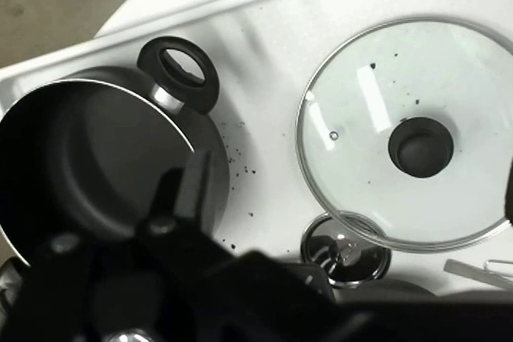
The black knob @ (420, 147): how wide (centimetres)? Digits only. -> 5.8
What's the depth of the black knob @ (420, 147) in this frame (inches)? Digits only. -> 19.5
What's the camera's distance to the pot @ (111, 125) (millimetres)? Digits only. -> 630
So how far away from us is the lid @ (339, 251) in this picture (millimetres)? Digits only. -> 606
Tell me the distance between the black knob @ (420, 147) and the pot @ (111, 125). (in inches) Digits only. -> 13.7
